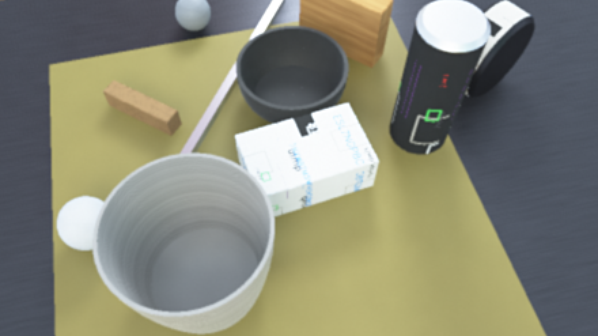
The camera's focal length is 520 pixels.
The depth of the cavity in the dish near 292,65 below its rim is 1.5 in.
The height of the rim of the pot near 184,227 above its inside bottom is 3.4 in.
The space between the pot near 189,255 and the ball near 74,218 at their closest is 1.3 in.
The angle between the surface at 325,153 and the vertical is 90 deg.
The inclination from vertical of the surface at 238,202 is 9 deg.
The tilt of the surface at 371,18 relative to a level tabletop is 89 deg.
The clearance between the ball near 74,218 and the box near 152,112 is 3.6 in.
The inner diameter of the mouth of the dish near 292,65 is 3.8 in.
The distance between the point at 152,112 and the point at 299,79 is 5.8 in.
